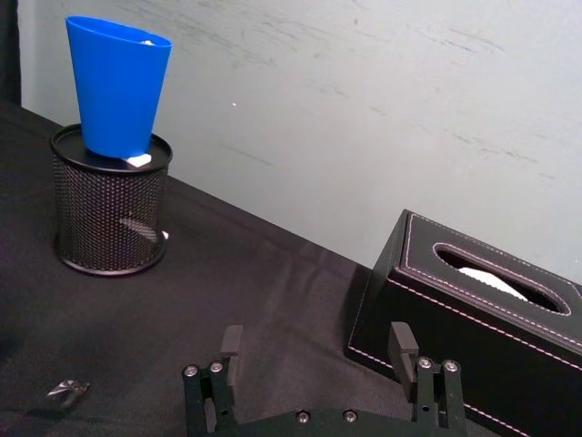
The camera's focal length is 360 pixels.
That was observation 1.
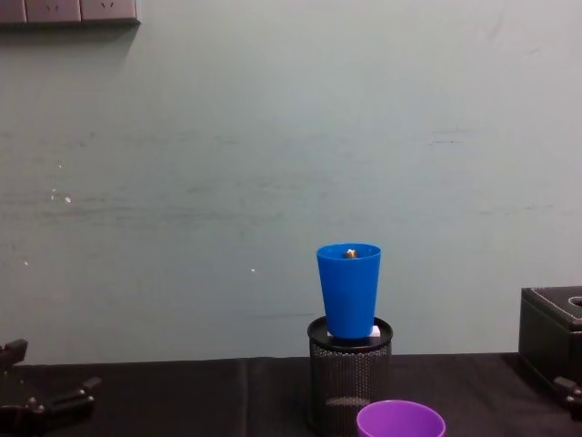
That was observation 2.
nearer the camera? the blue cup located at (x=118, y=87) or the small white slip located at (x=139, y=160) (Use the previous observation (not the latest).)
blue cup
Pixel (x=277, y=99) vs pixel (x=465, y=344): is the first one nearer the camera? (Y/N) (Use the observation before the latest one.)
N
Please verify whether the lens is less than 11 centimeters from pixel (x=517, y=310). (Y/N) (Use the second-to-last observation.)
N
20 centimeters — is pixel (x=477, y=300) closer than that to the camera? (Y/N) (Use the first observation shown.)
N
